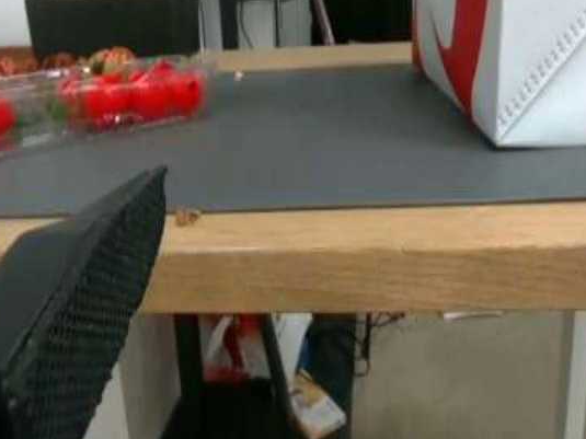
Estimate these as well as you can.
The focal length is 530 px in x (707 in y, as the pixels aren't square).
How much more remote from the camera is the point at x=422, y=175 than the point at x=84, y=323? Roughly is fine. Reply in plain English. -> The point at x=422, y=175 is more remote from the camera than the point at x=84, y=323 by 0.2 m.
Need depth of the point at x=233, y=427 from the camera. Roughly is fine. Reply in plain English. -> The z-distance from the camera to the point at x=233, y=427 is 1.3 m.
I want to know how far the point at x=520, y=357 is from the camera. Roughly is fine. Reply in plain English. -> Seen from the camera, the point at x=520, y=357 lies at a depth of 1.6 m.
